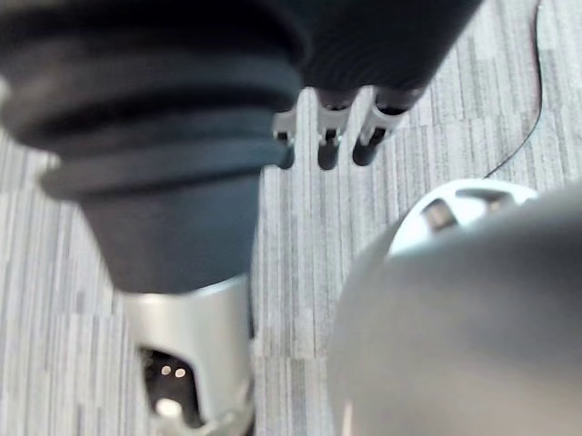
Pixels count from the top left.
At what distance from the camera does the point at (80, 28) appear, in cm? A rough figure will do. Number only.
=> 6
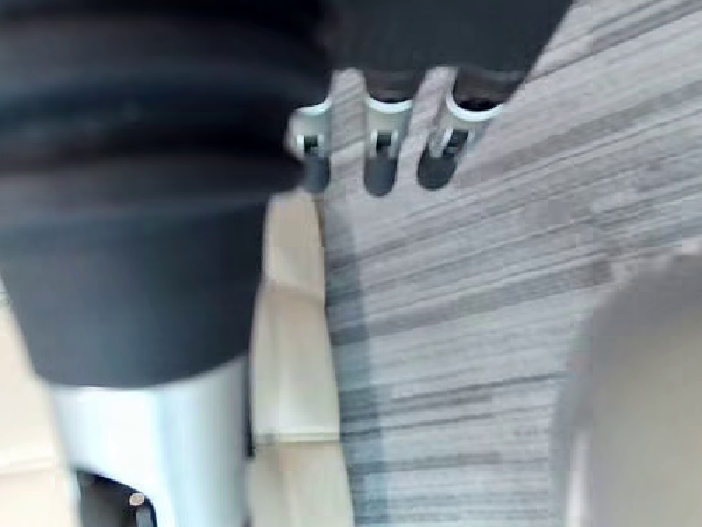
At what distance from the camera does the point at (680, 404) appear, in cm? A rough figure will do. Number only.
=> 16
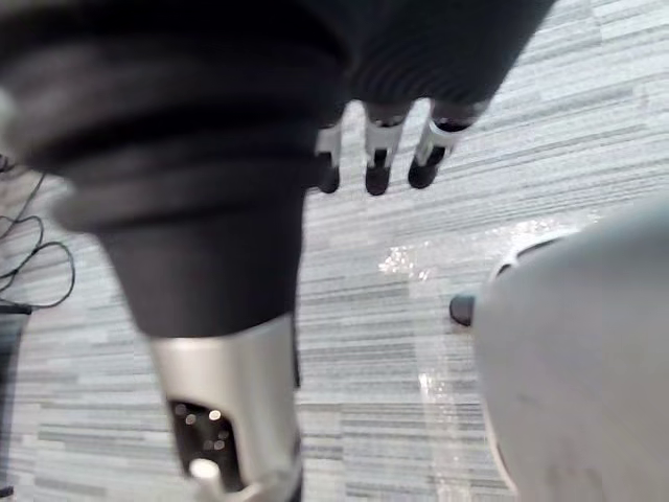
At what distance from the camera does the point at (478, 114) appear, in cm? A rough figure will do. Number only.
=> 11
